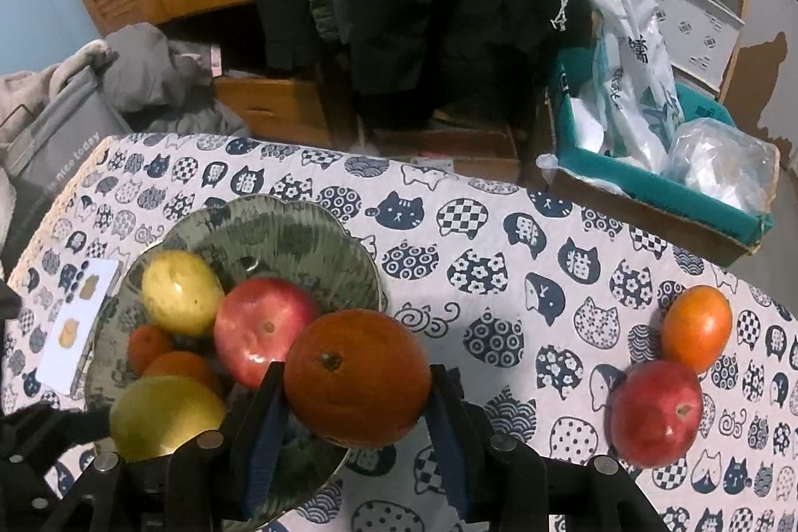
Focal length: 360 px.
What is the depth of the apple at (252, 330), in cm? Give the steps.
Actual size: about 6.6 cm
Edge pixels: (225, 368), (289, 281)
Apparent size = sqrt((289 - 225)^2 + (368 - 281)^2) = 108 px
Depth = focal length * actual size / apparent size = 360 * 6.6 / 108 = 22.0 cm
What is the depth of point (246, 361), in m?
0.198
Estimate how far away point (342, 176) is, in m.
0.309
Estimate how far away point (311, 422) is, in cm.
9.8
